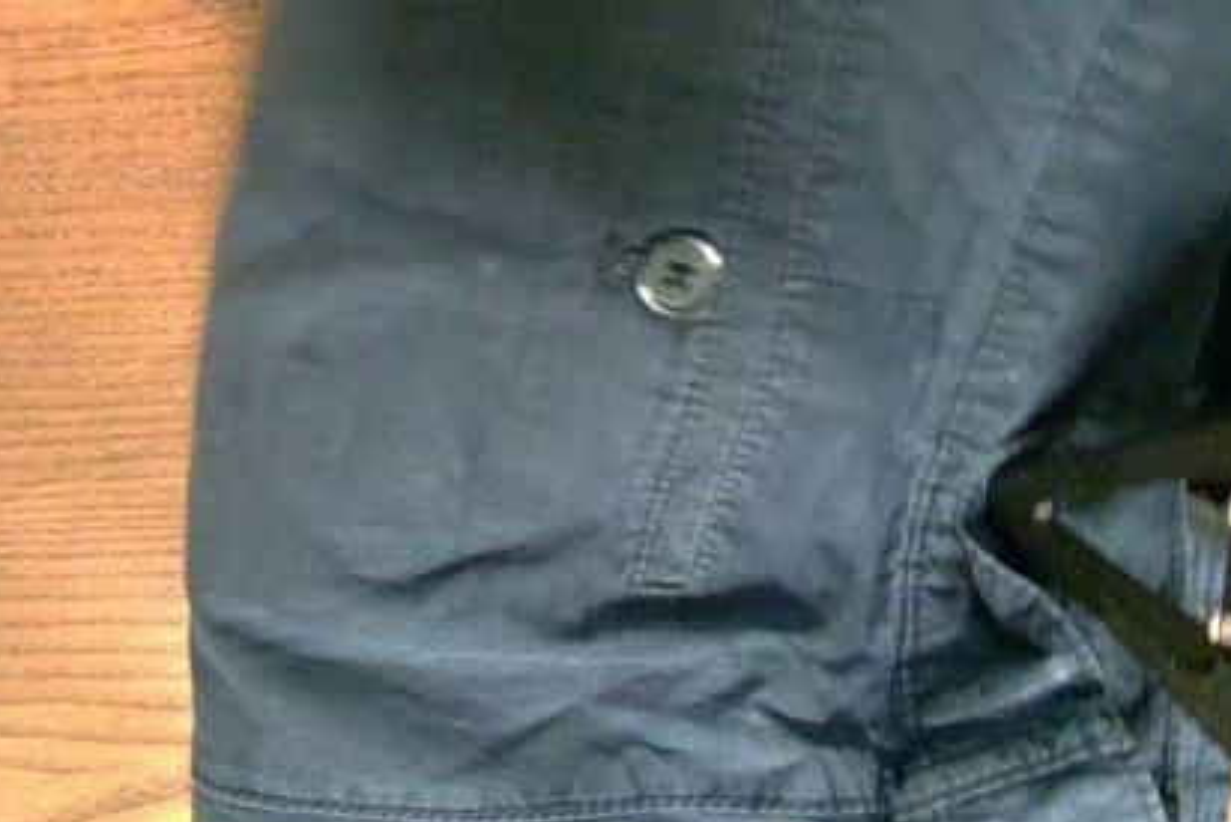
What width must the gripper clear to close on the button at x=676, y=279? Answer in millimetres.
17 mm
Give an estimate of the distance between the navy fabric at x=625, y=626 and the button at x=676, y=279.
A) 145 mm
B) 48 mm
C) 83 mm
C
Please report the distance between the lens and the navy fabric at x=625, y=626.
A) 659 mm
B) 145 mm
C) 398 mm
D) 240 mm
D
